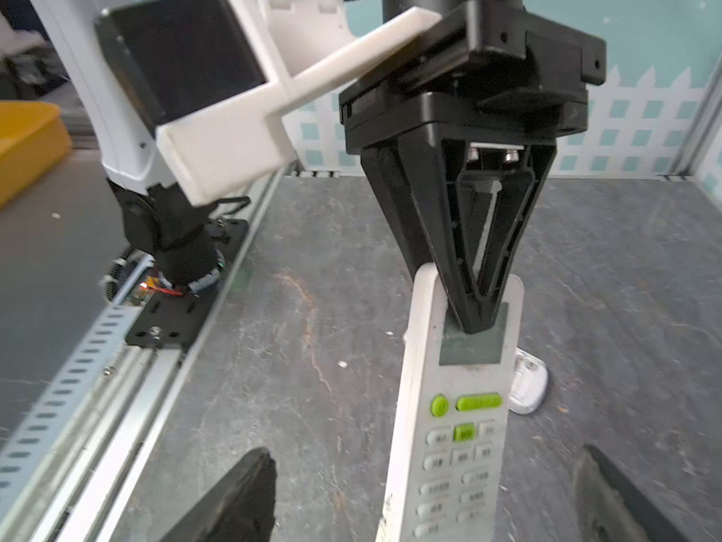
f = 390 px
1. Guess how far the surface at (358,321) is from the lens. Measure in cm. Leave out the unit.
45.1
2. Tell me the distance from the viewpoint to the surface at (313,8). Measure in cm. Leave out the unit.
13.2
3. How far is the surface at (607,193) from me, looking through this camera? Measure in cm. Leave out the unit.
57.2
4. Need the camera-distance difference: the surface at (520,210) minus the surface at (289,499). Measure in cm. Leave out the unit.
-18.3
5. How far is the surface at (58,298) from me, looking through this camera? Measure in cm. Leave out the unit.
52.0
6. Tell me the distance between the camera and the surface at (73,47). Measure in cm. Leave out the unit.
31.3
